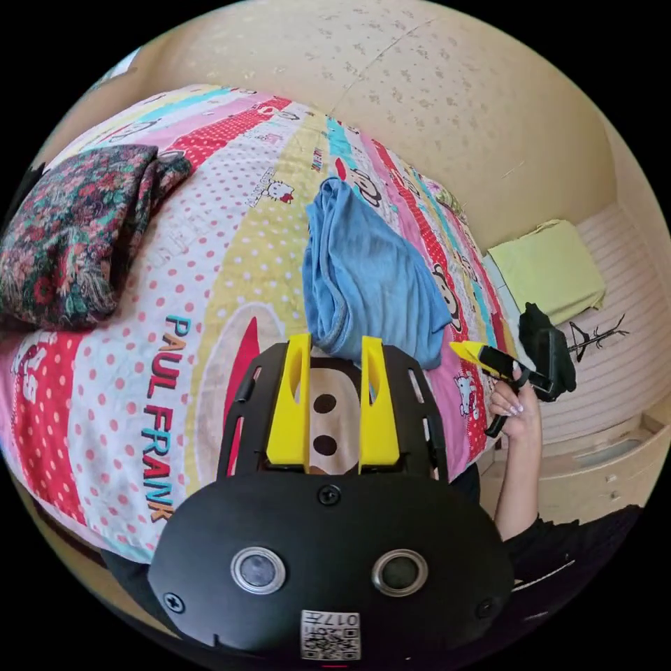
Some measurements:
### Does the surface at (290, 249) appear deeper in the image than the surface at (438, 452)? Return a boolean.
true

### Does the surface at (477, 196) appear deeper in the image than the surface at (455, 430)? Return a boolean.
true

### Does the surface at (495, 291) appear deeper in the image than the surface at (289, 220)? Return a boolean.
true

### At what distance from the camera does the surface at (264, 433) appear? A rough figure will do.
about 7 cm

